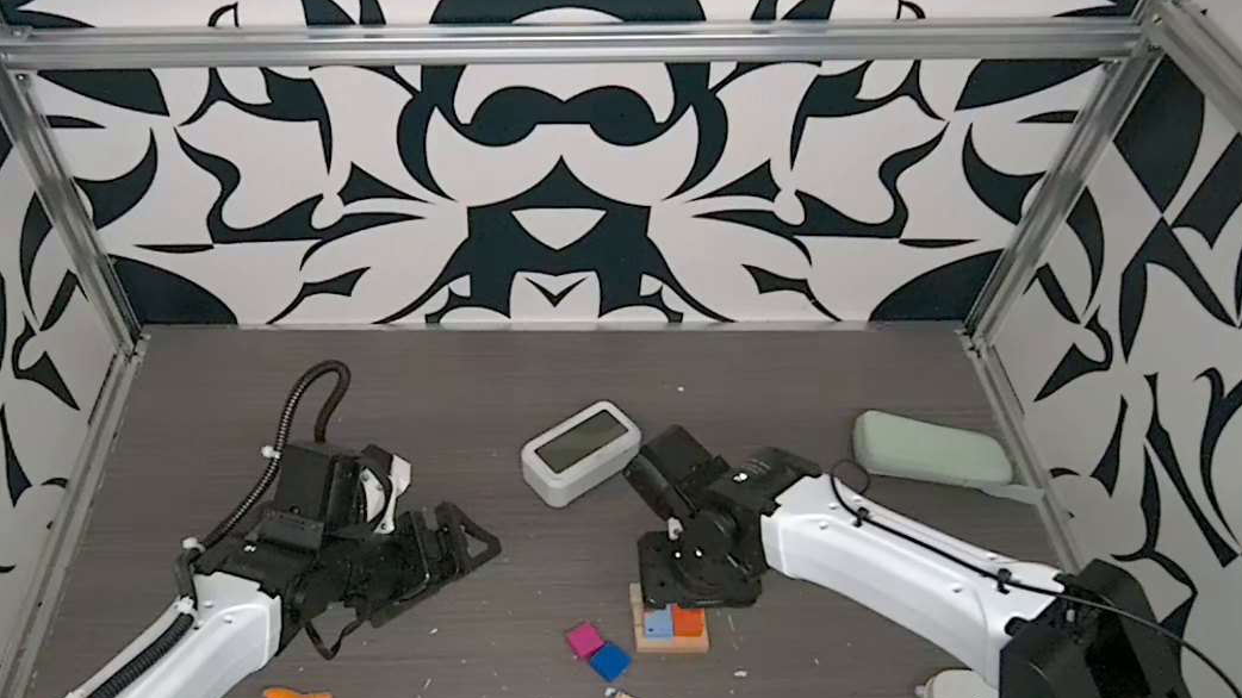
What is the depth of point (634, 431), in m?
1.069
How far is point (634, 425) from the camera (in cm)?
107.1
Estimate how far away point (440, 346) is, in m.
1.278
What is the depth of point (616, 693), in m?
0.898
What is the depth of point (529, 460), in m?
1.046
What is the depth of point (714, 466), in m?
0.715
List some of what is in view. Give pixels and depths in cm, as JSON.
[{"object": "magenta cube block", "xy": [585, 641], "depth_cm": 93.9}, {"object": "pale green case", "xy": [907, 444], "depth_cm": 108.3}, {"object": "white digital clock", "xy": [585, 449], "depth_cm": 104.7}, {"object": "blue cube block", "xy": [609, 661], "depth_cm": 93.1}]
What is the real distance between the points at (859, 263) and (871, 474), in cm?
30.2
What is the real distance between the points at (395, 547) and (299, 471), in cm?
12.5
